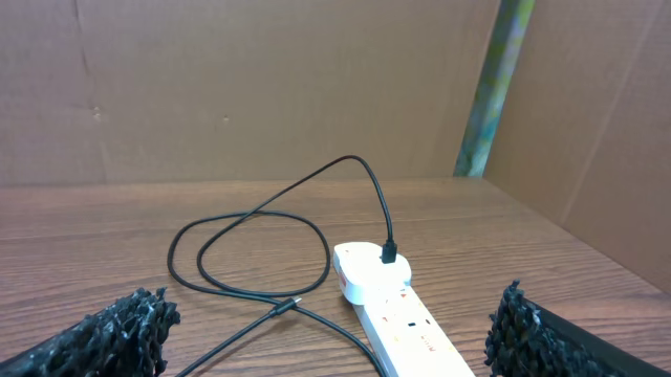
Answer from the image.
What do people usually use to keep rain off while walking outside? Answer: An umbrella
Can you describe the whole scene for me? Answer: A wooden tabletop holds a white device with a rounded end, and a black cable is plugged into it and loops across the surface. Plain brown panels stand behind and to the right, with a narrow greenish-blue strip between them. Two dark, rough-textured gripper fingers reach in from the bottom corners.
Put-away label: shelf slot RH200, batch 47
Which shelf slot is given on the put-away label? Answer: The shelf slot is RH200.
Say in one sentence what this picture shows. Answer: A white device with a black cable plugged into it lies on a wooden surface, with black textured gripper fingers at the lower edges of the view.
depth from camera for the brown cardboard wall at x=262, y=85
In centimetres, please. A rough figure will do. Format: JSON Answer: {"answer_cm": 56}
